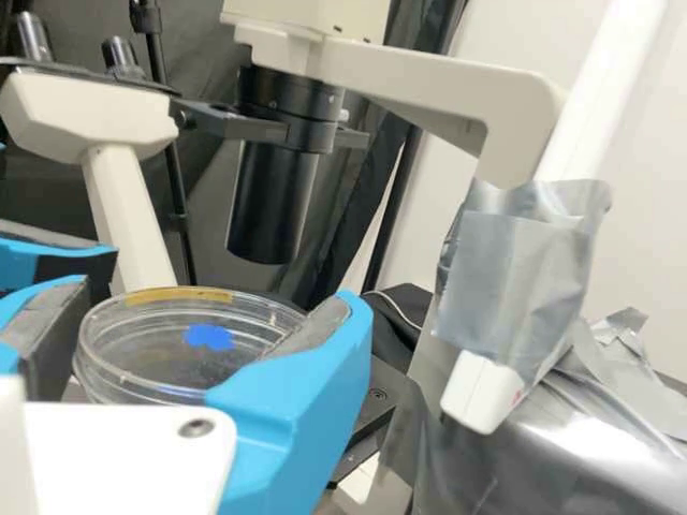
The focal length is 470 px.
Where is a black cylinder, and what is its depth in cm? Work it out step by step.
Position in the image: (29, 42)
Edge pixels: (11, 41), (46, 34)
Apparent size = sqrt((46 - 11)^2 + (41 - 34)^2) = 36 px
Actual size ≈ 2.8 cm
Distance from the camera = focal length * actual size / apparent size = 470 * 2.8 / 36 = 36.6 cm
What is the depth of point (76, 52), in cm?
62.1
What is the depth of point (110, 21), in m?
0.629
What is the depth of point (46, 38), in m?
0.394
